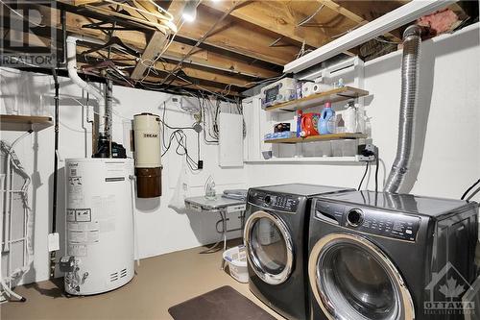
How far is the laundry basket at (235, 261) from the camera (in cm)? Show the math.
Endpoints: (239, 245), (243, 283)
Physical size ≈ 38.4 cm
Size in pixels = √((243 − 239)² + (283 − 245)²) = 38 px
Focal length ≈ 250 px
Distance = focal length × physical size / size in pixels = 250 × 38.4 / 38 = 252.6 cm
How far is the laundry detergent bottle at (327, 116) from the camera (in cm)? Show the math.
Endpoints: (326, 102), (326, 134)
Physical size ≈ 29.6 cm
Size in pixels = 134 − 102 = 32 px
Distance = focal length × physical size / size in pixels = 250 × 29.6 / 32 = 231.2 cm
